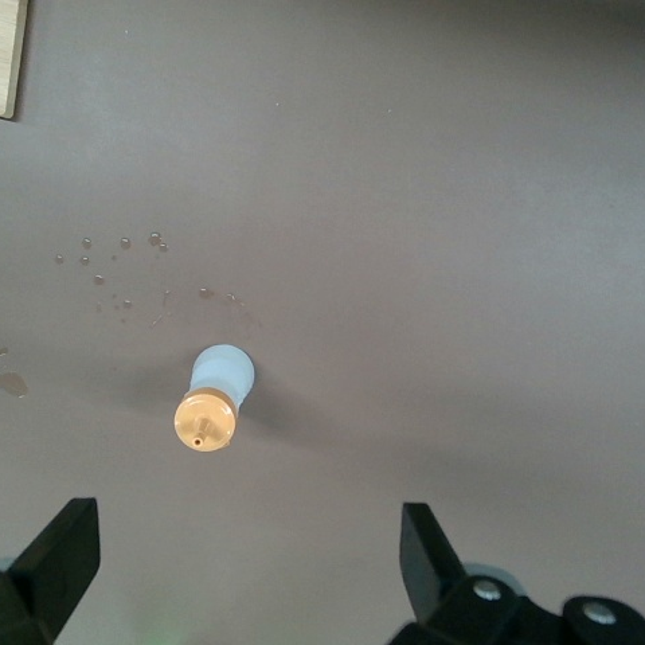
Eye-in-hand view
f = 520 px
left or right to line up w/ the bottle?
Answer: left
Would moving the gripper 0.7 meters in its pointing direction leave it still before the bottle? Yes or no?
Answer: no
